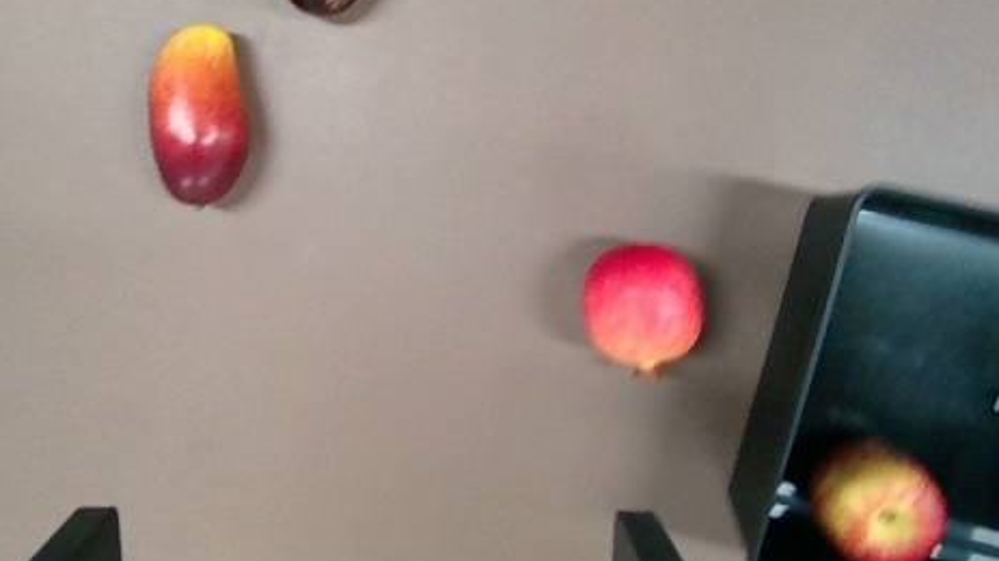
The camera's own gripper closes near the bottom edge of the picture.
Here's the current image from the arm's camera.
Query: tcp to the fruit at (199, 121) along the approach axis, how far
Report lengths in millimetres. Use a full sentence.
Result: The forward offset of the fruit at (199, 121) from the gripper's fingertips along the approach axis is 392 mm.
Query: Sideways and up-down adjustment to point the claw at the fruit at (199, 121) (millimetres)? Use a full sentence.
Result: Getting the TCP in line with the fruit at (199, 121) takes 134 mm left and 104 mm up.
